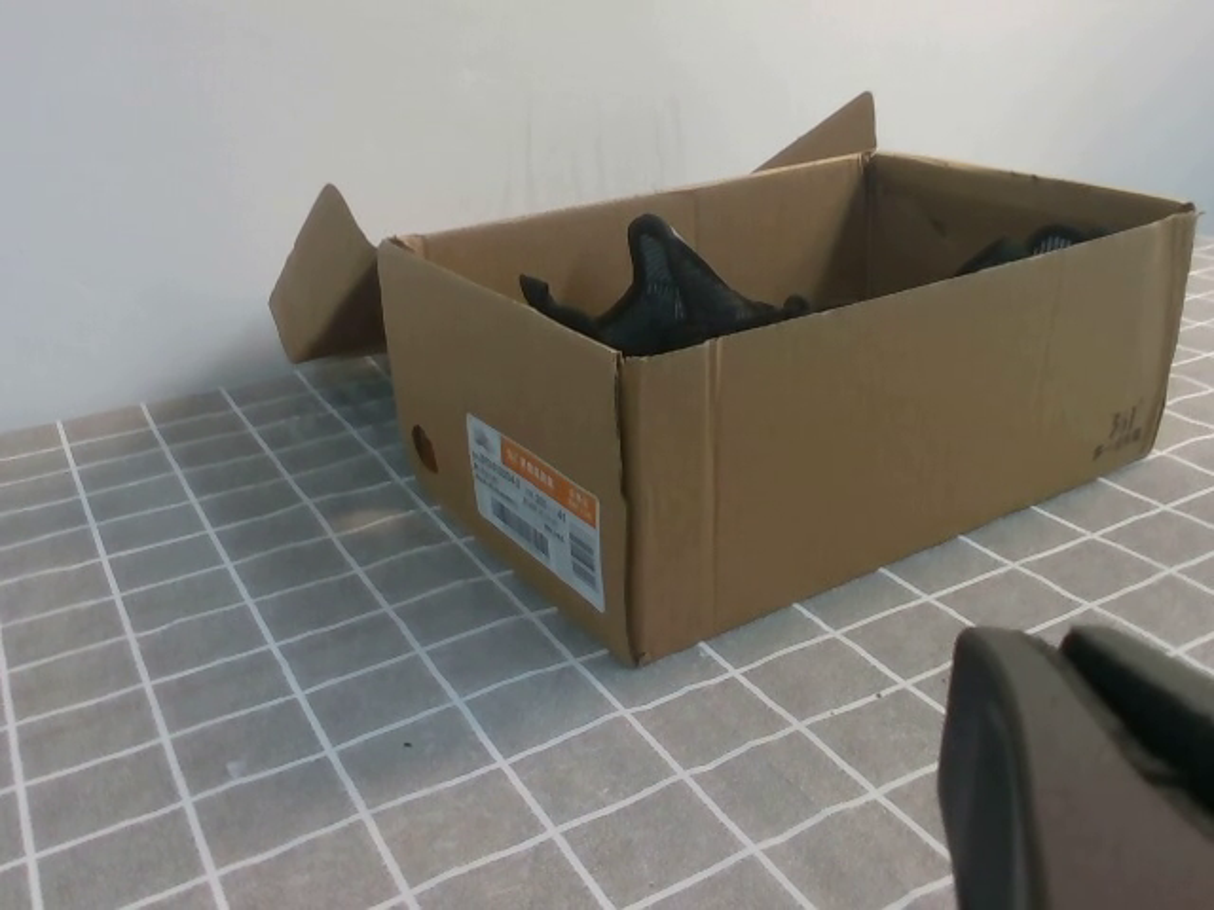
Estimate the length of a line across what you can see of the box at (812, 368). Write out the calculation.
Physical size ~ 37.3 cm
Endpoints: (407, 439), (1181, 305)
Size in pixels = sqrt((1181 - 407)**2 + (439 - 305)**2) = 786 px
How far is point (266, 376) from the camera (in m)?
0.748
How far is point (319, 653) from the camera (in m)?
0.461
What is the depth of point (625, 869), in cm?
34.9
